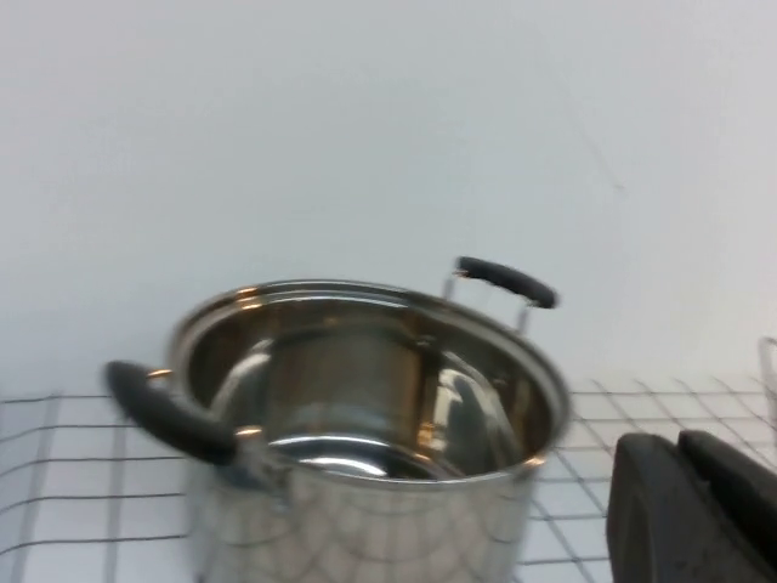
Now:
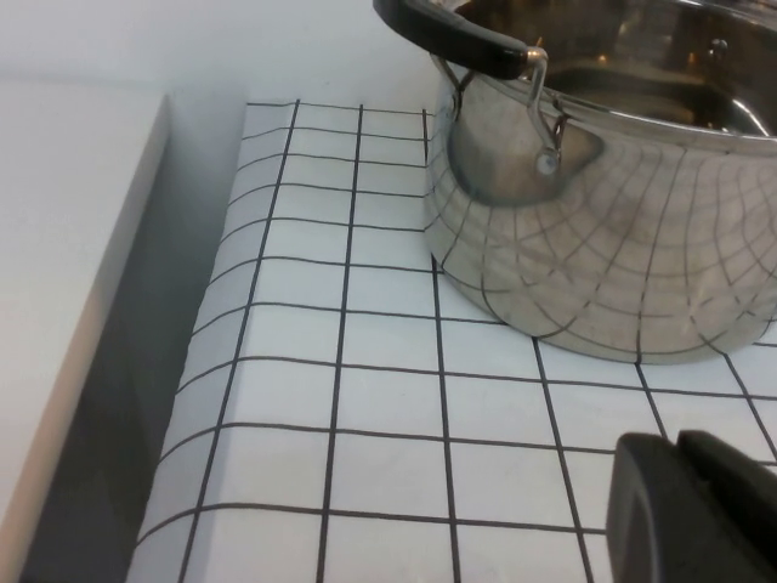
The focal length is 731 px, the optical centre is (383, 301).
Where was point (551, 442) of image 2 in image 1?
out of view
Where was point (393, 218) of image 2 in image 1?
[158, 524]
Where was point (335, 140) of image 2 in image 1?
[97, 436]
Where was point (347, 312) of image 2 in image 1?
out of view
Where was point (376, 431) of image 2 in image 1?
out of view
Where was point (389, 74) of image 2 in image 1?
[153, 360]
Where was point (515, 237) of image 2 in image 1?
[264, 563]
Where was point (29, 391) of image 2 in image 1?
out of view
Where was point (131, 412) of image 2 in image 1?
out of view
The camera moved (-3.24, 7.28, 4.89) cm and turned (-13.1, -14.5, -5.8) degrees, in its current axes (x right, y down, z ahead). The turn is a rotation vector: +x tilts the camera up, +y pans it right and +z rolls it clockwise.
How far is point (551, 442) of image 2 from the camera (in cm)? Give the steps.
In image 1: out of view, so can't triangulate
Estimated depth ≈ 32.2 cm
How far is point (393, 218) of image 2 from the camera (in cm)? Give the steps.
In image 1: (158, 524)
Lens distortion: small
Corrected for the turn = (158, 524) rotated by (13.1, 14.5, 5.8) degrees = (343, 331)
Parallax in y = 331 − 218 = 113 px
Pixels from centre = 331 − 301 = 30 px
Depth = (focal length × move down − pixels from centre × move ahead) / parallax = (731 × 7.28 − 30 × 4.89) / 113 = (5321.68 − 146.7) / 113 = 5174.98 / 113 = 45.8 cm
